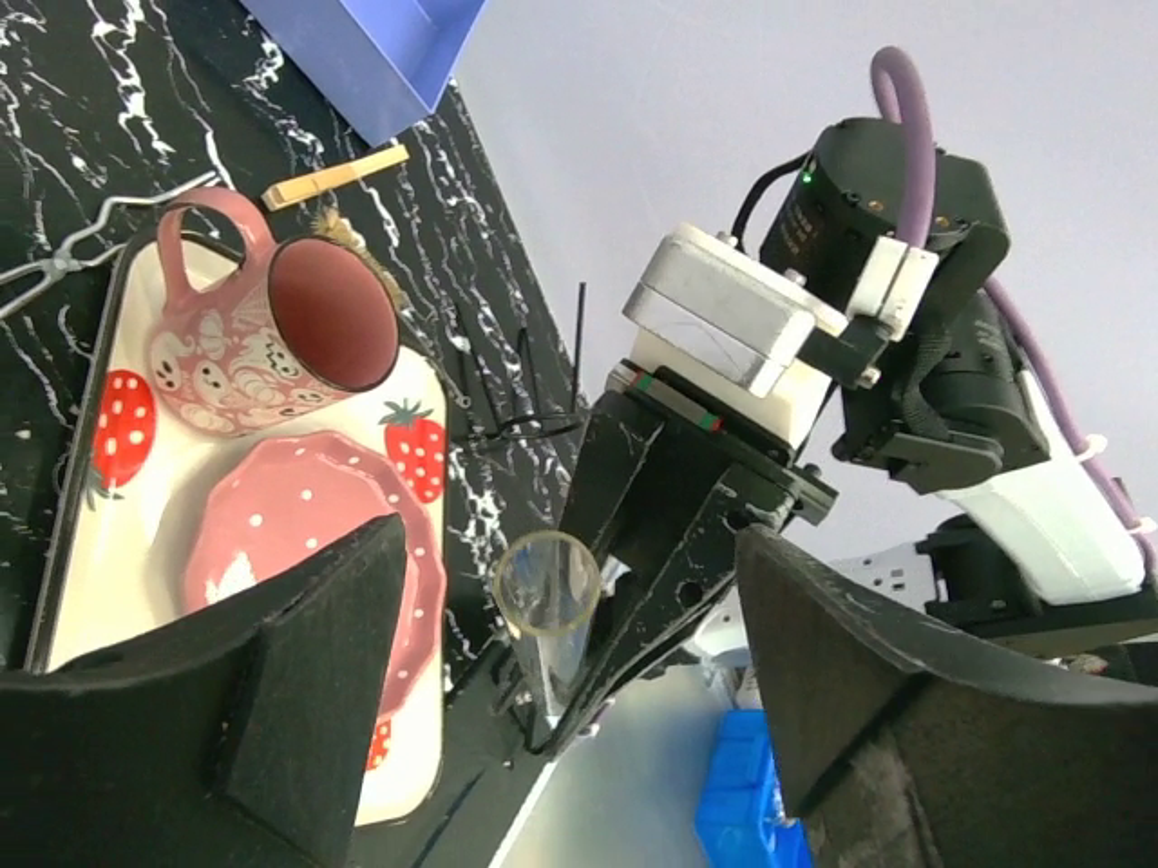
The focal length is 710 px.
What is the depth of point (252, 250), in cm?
34.7
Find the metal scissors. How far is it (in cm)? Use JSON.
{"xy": [62, 263], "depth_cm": 37.2}
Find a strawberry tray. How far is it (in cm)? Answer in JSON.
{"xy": [134, 496], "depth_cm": 37.8}
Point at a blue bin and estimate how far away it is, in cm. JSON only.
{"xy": [380, 58], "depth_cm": 53.8}
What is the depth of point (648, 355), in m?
0.23
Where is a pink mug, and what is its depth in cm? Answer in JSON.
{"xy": [292, 335], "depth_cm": 36.5}
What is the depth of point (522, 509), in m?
0.68
